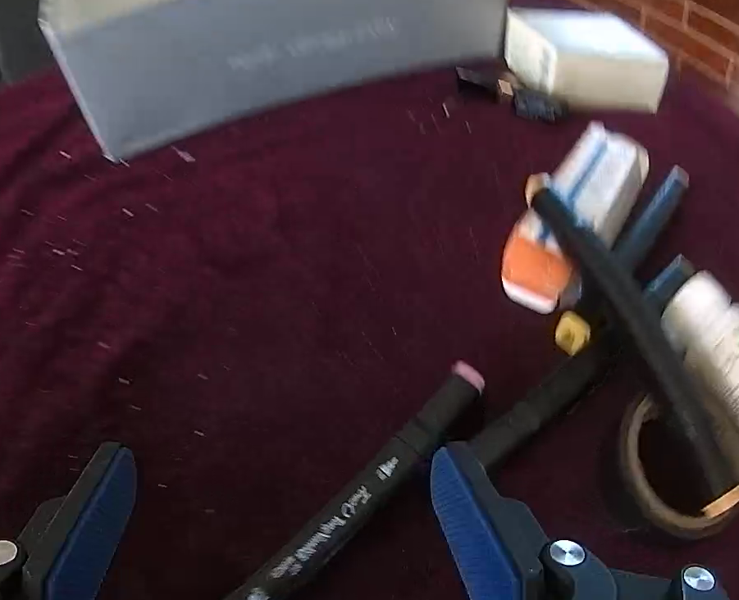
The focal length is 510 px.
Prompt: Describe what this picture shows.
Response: A gripper with two blue-padded fingers is over a dark maroon cloth scattered with black markers, a roll of tape, an orange and white object, a white bottle-like item and some boxes.

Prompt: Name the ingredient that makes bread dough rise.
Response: Yeast

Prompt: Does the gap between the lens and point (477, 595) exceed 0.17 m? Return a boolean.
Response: false

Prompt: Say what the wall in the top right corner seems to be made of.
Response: Red brick

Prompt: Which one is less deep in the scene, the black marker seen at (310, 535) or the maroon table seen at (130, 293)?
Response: the black marker

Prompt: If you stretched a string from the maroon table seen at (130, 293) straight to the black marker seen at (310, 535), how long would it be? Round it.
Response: ~0.14 m

